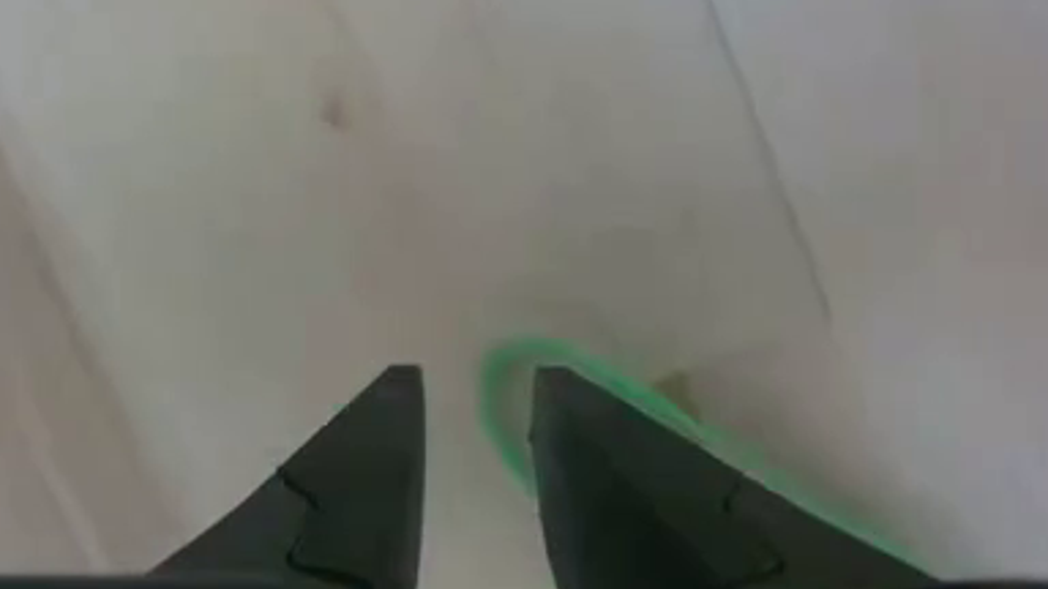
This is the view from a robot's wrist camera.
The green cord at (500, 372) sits 12.6 cm from the camera.
